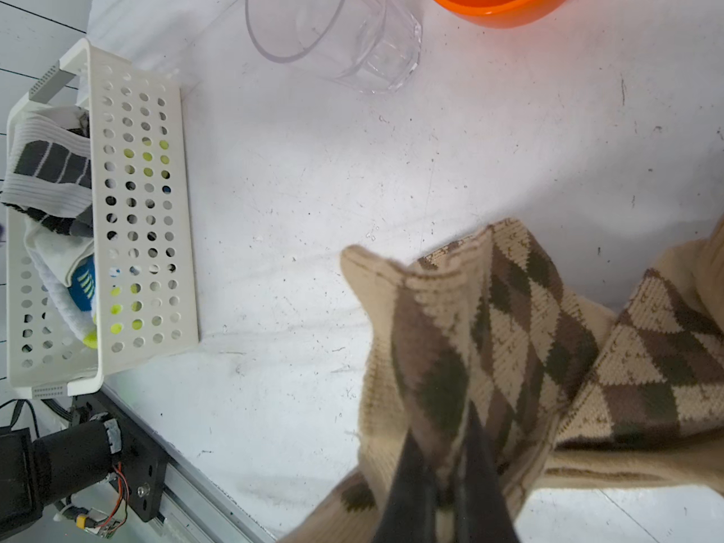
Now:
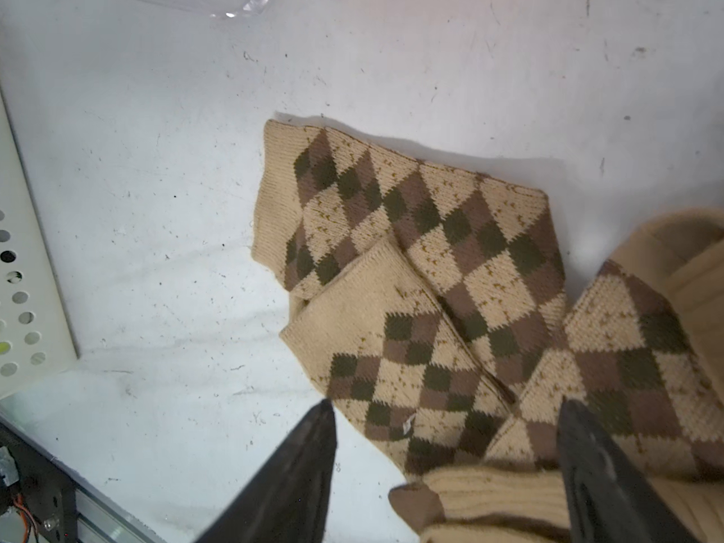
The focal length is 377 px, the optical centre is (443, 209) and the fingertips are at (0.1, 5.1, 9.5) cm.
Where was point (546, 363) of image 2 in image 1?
[618, 334]
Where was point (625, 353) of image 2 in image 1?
[671, 334]
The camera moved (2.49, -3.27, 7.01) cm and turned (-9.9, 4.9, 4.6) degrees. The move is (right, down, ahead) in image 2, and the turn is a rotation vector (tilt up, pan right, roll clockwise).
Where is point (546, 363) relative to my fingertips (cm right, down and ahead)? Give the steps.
In image 1: (618, 334)
Lens distortion: small
With the camera's turn undone = (618, 334) rotated by (9.9, -4.9, -4.6) degrees = (581, 250)
Disparity in y = 250 − 363 = -113 px
Pixels from centre = 250 − 209 = 41 px
Depth = (focal length × move down − pixels from centre × move ahead) ÷ disparity = (377 × (-3.27) − 41 × 7.01) ÷ (-113) = (-1232.79 − 287.41) ÷ (-113) = -1520.2 ÷ (-113) = 13.5 cm
Right of the camera ≈ 3.7 cm
Down from the camera ≈ 5.2 cm
Offset = (right, down, depth) − fingertips = (3.7, 5.2, 13.5) − (0.1, 5.1, 9.5) = (3.6, 0.1, 4.0) cm
Would closing now pinch that exact spot? no
